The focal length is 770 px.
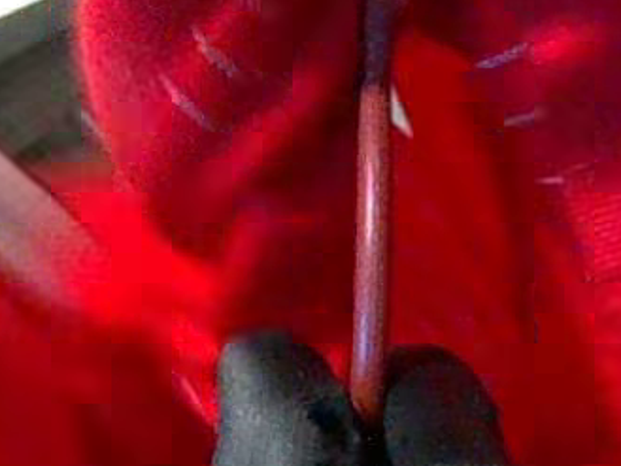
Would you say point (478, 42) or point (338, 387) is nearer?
point (338, 387)

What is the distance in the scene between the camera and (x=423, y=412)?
76mm

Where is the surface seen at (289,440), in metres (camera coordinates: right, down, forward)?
(-0.002, 0.018, 0.066)

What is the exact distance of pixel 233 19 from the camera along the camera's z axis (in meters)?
0.10

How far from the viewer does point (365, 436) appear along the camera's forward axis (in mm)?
75

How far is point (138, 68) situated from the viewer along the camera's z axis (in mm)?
102

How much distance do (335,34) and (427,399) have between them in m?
0.05

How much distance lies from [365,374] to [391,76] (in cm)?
3.9

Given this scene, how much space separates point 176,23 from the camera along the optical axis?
10.0 cm

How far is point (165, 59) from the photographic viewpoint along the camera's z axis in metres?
0.10

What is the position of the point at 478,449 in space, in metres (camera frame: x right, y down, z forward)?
(0.015, 0.020, 0.069)

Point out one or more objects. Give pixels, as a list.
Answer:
- hanger [372, 199]

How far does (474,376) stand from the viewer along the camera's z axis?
85 mm

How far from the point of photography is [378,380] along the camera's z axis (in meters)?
0.08

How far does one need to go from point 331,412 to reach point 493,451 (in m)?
0.01

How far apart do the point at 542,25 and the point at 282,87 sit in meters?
0.04
